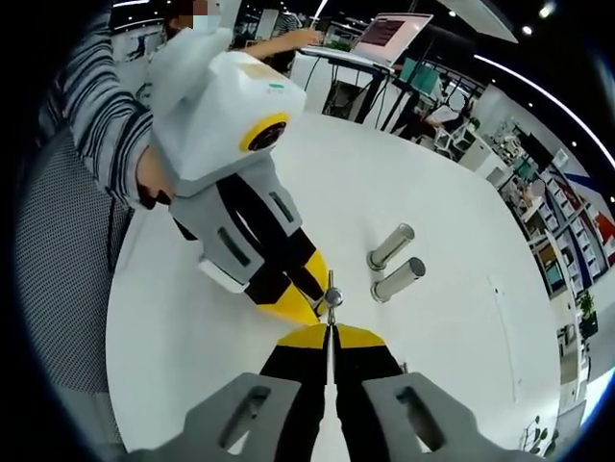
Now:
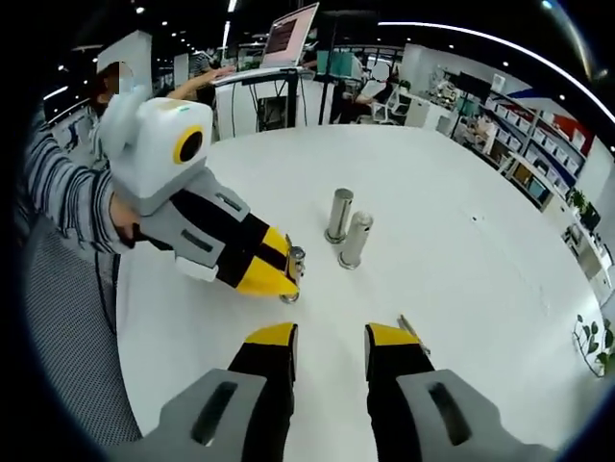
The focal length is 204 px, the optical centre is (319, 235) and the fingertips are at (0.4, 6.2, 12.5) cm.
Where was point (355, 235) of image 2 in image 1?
[401, 277]
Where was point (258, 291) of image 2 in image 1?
[279, 312]
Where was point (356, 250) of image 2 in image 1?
[394, 289]
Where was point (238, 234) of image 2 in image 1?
[281, 249]
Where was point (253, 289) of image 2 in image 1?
[275, 309]
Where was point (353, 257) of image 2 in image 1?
[387, 293]
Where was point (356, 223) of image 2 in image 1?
[409, 270]
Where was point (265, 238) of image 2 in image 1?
[308, 262]
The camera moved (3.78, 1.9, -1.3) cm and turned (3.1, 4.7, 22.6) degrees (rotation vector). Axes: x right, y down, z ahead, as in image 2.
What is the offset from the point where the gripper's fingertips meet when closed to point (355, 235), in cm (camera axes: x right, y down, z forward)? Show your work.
In image 1: (401, 277)
Lens distortion: too large to triangulate
Depth by eye ≈ 19.0 cm
Right of the camera = (x - centre x) * depth / focal length = (355 - 319) * 19.0 / 204 = 3.4 cm
Down from the camera = (y - centre y) * depth / focal length = (235 - 235) * 19.0 / 204 = 0.0 cm
Offset = (right, down, depth) - fingertips = (3.4, 0.0, 19.0) - (0.4, 6.2, 12.5) = (3.0, -6.2, 6.5) cm
Between the fingers? no
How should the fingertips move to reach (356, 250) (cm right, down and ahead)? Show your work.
In image 1: (394, 289)
Lens distortion: too large to triangulate
Depth by eye ≈ 20.2 cm
Right of the camera = (x - centre x) * depth / focal length = (356 - 319) * 20.2 / 204 = 3.7 cm
Down from the camera = (y - centre y) * depth / focal length = (250 - 235) * 20.2 / 204 = 1.5 cm
Offset = (right, down, depth) - fingertips = (3.7, 1.5, 20.2) - (0.4, 6.2, 12.5) = (3.3, -4.7, 7.7) cm
Between the fingers? no
